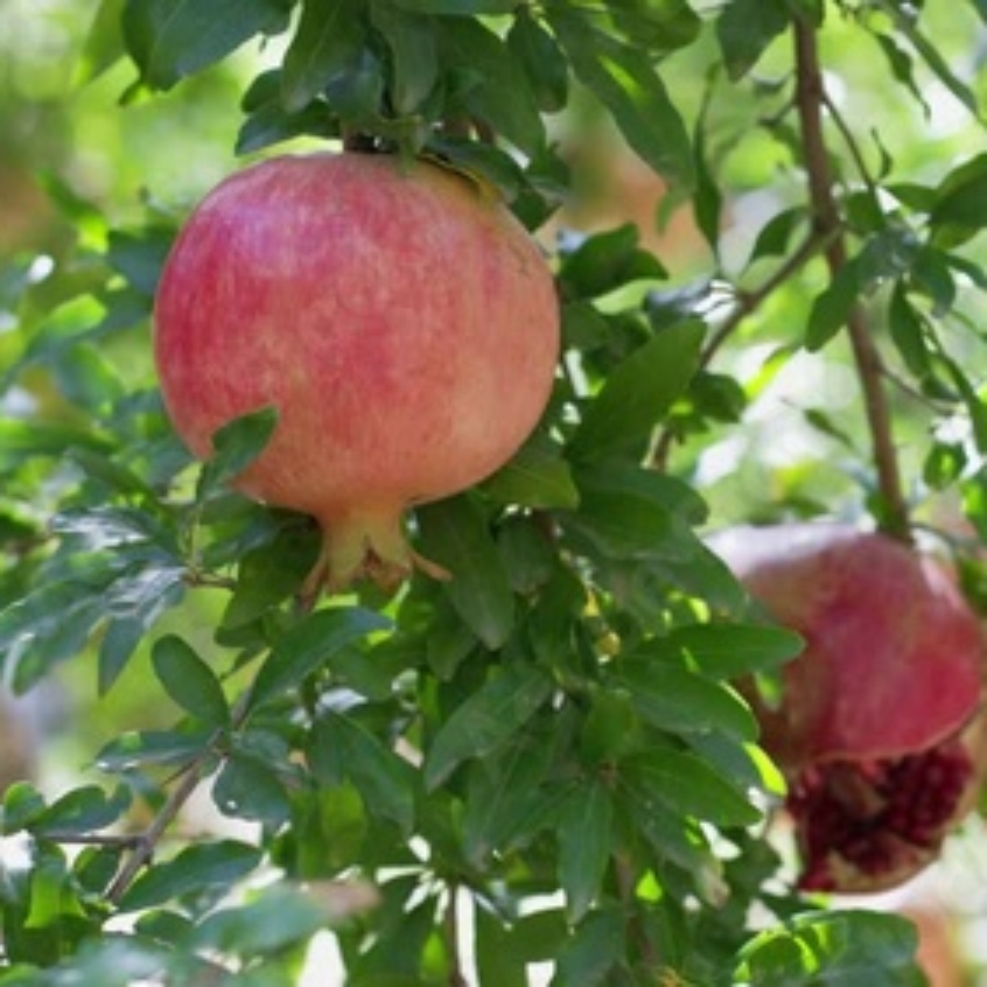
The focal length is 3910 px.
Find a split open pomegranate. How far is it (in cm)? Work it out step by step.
Position in the image: (869, 698)
Opposite edges: (838, 526), (904, 880)
Apparent size = sqrt((904 - 838)^2 + (880 - 526)^2) = 360 px
Physical size: about 9.4 cm
Depth = focal length * physical size / apparent size = 3910 * 9.4 / 360 = 102.1 cm
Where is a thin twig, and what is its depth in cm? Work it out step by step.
Position in the image: (838, 257)
Opposite edges: (796, 19), (901, 537)
Apparent size = sqrt((901 - 796)^2 + (537 - 19)^2) = 529 px
Physical size: about 14.4 cm
Depth = focal length * physical size / apparent size = 3910 * 14.4 / 529 = 106.4 cm
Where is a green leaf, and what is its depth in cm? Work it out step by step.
Position in the image: (628, 96)
Opposite edges: (558, 8), (691, 183)
Apparent size = sqrt((691 - 558)^2 + (183 - 8)^2) = 220 px
Physical size: about 5.1 cm
Depth = focal length * physical size / apparent size = 3910 * 5.1 / 220 = 90.6 cm
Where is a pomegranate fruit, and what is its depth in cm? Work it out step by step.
Position in the image: (358, 341)
Opposite edges: (257, 166), (442, 575)
Apparent size = sqrt((442 - 257)^2 + (575 - 166)^2) = 449 px
Physical size: about 9.6 cm
Depth = focal length * physical size / apparent size = 3910 * 9.6 / 449 = 83.6 cm
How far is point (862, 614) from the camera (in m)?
1.016
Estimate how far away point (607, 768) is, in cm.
88.6
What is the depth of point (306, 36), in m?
0.862
